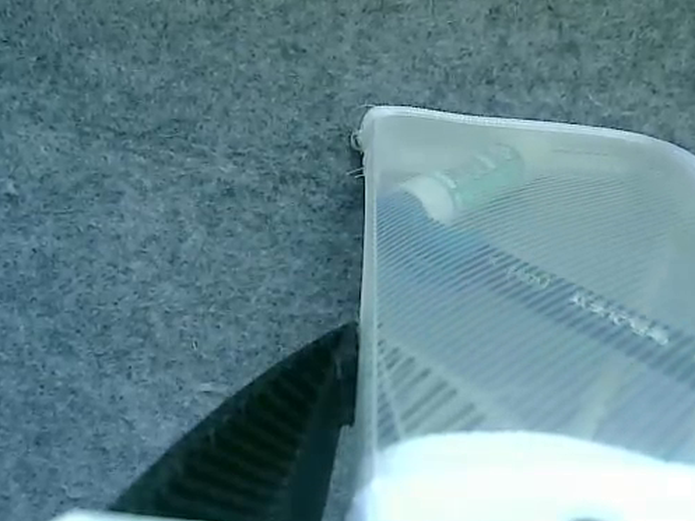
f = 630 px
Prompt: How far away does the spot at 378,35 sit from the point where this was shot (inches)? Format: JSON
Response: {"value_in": 9.6}

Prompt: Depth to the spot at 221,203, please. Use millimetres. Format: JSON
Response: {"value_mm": 255}

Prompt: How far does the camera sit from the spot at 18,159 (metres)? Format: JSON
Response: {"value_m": 0.258}

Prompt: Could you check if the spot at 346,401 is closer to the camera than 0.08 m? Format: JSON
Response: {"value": false}

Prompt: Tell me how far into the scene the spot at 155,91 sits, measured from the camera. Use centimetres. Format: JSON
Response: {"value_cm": 25.2}

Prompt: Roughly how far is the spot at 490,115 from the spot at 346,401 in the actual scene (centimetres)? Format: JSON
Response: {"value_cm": 15.7}

